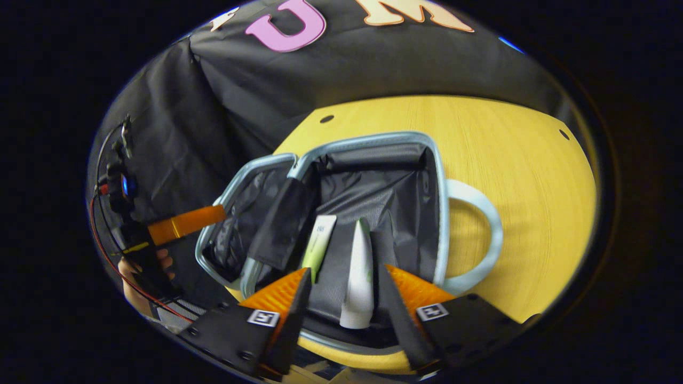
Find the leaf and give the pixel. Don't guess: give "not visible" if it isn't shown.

not visible

If you measured from the camera, would the white tube near (x=359, y=286) or the point at (x=399, y=199) be closer? Don't guess: give "not visible" if it isn't shown.

The white tube near (x=359, y=286)

How far into the scene is the point at (x=439, y=223), counting from the camera?

Roughly 148 millimetres

What's nearer the camera in this picture, the open suitcase near (x=373, y=175) or the point at (x=326, y=284)? Don't guess: give "not visible" if it isn't shown.

The point at (x=326, y=284)

Can you tell how far the point at (x=217, y=173) is from the camera?

Roughly 665 millimetres

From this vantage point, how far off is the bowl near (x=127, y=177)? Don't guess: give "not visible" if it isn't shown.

not visible

Locate a green-and-white tube with one point. Don't guess: give "not visible" if it isn't shown.

(x=318, y=246)

